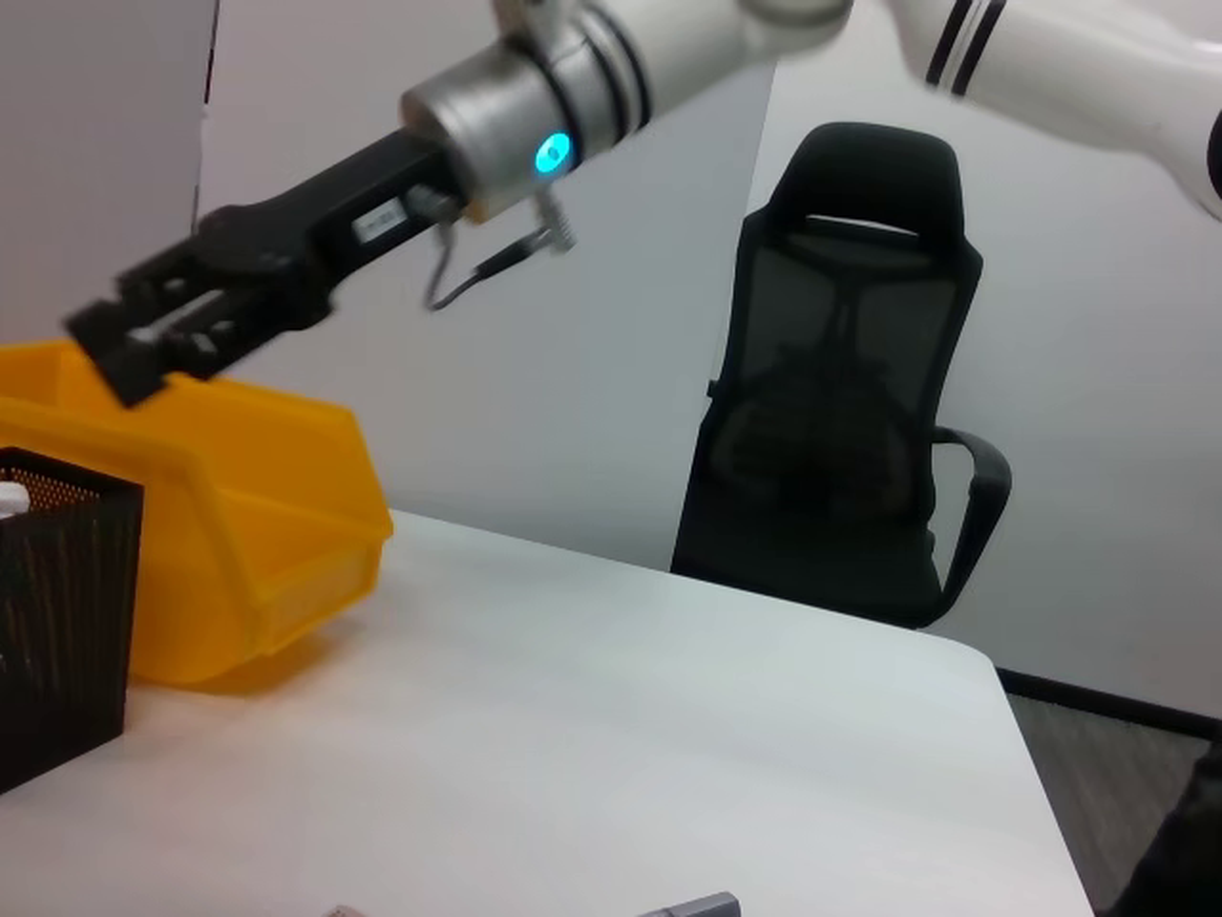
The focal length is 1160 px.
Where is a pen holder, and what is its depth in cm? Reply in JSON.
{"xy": [69, 553], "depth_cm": 43.6}
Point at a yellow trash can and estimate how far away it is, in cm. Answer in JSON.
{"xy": [270, 526], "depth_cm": 63.8}
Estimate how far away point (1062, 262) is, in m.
2.571
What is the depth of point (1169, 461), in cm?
265.3
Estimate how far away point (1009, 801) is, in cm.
58.5
